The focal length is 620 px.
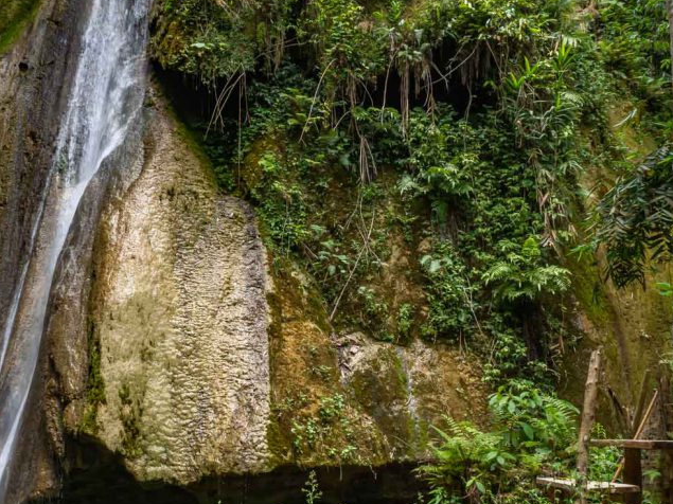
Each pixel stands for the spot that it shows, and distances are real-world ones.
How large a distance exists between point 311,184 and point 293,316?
6.78 feet

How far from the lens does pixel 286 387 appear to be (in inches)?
270

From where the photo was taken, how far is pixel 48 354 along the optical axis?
270 inches

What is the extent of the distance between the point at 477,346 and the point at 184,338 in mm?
3761

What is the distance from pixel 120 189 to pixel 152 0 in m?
4.56

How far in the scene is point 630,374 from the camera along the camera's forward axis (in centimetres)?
842

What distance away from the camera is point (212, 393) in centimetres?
654

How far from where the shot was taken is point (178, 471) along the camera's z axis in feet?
19.9

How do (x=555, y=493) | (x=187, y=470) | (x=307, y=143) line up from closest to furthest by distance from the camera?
(x=555, y=493), (x=187, y=470), (x=307, y=143)

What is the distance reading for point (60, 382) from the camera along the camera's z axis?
662 cm

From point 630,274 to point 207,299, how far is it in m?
5.12

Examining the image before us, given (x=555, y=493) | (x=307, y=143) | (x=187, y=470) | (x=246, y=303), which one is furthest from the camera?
(x=307, y=143)

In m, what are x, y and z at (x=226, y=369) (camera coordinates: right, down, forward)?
(-1.23, 1.30, 6.72)

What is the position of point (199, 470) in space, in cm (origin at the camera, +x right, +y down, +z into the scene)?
(-141, 225, 613)

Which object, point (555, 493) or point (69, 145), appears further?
point (69, 145)

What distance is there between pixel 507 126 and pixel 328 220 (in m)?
3.11

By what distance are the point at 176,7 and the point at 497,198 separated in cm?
527

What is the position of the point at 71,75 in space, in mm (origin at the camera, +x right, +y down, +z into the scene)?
(-4368, -2894, 10102)

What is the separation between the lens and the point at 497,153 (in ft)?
30.3

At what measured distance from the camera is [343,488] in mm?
6921

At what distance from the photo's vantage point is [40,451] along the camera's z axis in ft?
21.7

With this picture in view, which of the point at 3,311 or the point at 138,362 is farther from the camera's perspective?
the point at 3,311

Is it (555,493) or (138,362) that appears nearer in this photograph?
(555,493)
